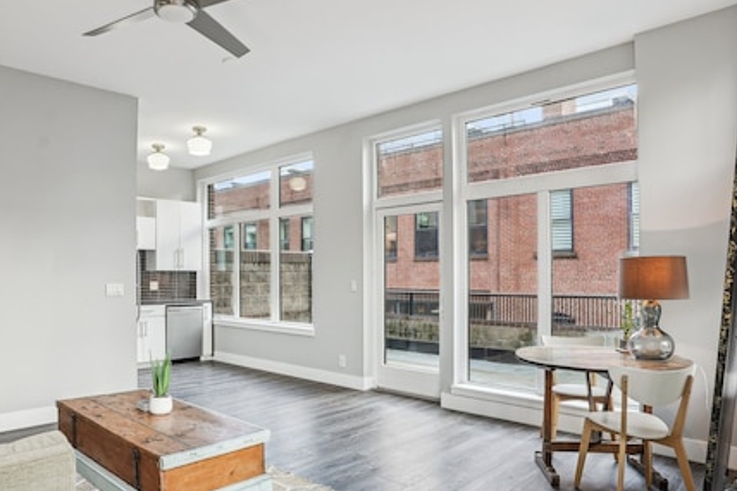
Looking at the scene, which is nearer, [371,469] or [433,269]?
[371,469]

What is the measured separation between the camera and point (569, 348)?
3686 millimetres

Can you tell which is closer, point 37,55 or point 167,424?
point 167,424

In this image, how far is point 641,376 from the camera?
2.88 m

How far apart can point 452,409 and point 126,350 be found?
313 cm

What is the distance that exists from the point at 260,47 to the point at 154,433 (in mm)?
2896

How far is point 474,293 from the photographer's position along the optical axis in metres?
5.04

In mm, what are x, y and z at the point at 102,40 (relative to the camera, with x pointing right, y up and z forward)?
(-1941, 1483, 3793)

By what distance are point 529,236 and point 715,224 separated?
136cm

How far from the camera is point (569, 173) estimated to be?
14.7ft

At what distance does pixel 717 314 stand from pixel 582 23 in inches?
84.2

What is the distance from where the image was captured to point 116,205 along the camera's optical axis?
4.87m

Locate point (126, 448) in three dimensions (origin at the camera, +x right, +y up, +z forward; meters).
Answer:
(-1.10, -0.92, 2.27)

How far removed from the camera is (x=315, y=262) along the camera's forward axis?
20.8 ft

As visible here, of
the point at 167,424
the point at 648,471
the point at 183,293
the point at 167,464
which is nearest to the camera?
the point at 167,464

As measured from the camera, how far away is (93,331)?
463 cm

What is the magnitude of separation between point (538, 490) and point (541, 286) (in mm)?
1919

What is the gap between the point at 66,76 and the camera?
14.7 ft

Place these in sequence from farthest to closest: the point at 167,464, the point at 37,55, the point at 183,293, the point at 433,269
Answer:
1. the point at 183,293
2. the point at 433,269
3. the point at 37,55
4. the point at 167,464

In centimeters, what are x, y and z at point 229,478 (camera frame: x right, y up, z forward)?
(-63, -105, 227)

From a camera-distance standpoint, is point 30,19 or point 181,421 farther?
point 30,19

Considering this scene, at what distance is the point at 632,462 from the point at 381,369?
8.93ft

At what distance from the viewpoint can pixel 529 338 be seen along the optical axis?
15.4 feet
